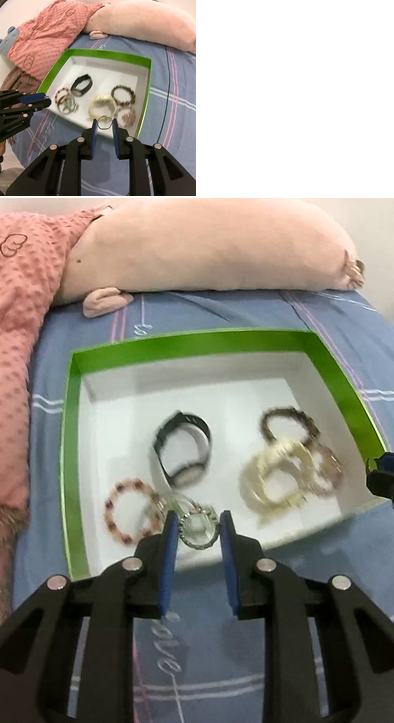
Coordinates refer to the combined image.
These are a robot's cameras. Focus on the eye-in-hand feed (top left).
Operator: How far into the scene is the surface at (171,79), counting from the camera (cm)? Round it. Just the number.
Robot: 23
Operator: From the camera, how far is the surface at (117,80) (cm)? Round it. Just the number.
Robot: 27
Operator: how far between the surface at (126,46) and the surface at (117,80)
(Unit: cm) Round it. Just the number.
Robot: 19
